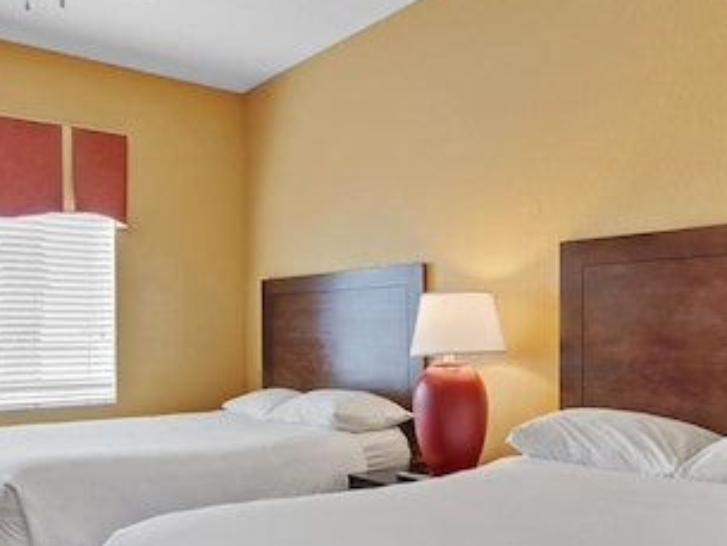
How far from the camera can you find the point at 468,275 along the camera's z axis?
10.9ft

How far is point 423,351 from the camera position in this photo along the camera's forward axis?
294 centimetres

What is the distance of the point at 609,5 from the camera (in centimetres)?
285

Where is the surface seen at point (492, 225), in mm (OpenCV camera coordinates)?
(523, -190, 3226)

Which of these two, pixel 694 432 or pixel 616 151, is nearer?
pixel 694 432

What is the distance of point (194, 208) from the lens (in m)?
4.42

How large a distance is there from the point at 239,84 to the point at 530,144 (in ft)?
7.05

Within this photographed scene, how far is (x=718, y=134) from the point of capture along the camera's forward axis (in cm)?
254

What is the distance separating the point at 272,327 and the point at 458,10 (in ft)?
6.44

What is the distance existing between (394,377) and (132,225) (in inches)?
67.8

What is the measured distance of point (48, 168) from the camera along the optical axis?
379 cm

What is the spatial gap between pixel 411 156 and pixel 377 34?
2.18ft

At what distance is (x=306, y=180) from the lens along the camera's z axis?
4218mm

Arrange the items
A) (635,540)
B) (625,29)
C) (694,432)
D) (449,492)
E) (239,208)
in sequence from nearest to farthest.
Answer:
(635,540) → (449,492) → (694,432) → (625,29) → (239,208)

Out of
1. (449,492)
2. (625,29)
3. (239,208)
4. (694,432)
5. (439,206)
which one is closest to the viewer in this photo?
(449,492)

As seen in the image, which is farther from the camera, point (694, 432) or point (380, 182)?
point (380, 182)

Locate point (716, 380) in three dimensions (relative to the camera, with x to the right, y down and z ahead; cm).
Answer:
(109, 34, 245)

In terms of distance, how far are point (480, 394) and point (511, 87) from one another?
4.09ft

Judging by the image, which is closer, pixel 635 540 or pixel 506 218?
pixel 635 540

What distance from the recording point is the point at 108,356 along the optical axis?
13.2 ft

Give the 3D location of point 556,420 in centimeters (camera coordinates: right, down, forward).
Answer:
(60, 47, 244)

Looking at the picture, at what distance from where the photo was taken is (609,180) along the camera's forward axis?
2.82m

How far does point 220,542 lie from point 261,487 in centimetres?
134
